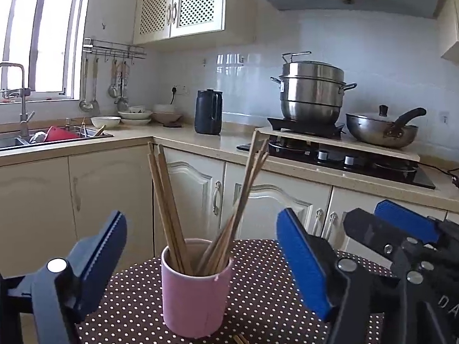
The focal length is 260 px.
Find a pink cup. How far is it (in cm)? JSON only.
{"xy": [194, 289], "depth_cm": 23.9}
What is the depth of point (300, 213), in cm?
79.3
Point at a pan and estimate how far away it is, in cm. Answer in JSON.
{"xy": [383, 127], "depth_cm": 71.3}
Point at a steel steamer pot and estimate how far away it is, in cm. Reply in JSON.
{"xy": [313, 94], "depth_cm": 91.9}
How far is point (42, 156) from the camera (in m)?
0.78
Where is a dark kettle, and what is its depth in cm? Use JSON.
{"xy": [208, 112], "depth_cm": 129.9}
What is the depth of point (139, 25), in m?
1.58
